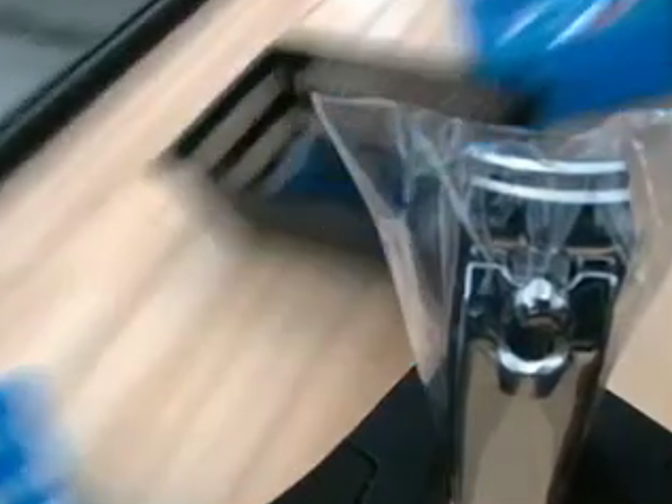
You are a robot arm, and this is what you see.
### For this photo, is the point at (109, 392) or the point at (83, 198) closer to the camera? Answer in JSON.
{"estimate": "point at (109, 392)"}

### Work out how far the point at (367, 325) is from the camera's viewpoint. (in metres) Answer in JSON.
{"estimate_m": 0.308}

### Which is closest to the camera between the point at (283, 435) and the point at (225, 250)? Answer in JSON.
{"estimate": "point at (283, 435)"}

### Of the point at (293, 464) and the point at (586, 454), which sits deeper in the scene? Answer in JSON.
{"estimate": "point at (293, 464)"}

